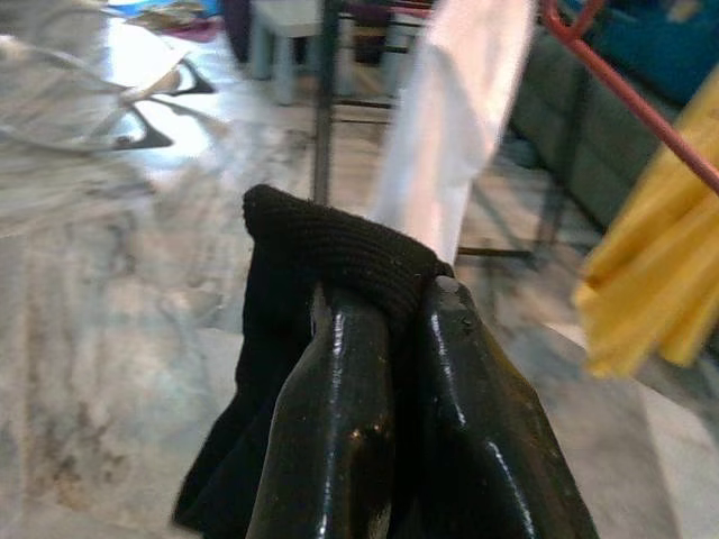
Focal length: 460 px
Am I right that the surface at x=55, y=258 is closer to the camera than the surface at x=403, y=279, or not? (Y/N)
N
Tell me the distance between the surface at x=607, y=273 and the surface at x=403, y=279. Give it in inches.
My estimate is 29.5 in.
Estimate how far from the lens the surface at x=607, y=273 is. Give it in inches.
Around 28.5 in.
What's the distance to the surface at x=290, y=326 from the camera position in inches?
I'd estimate 4.3 in.
From where this photo was taken, how far away is the surface at x=598, y=396 in inches?
Somewhere near 37.1 in.
What's the range from the camera to the surface at x=565, y=365 in inches?
I'd say 39.0 in.
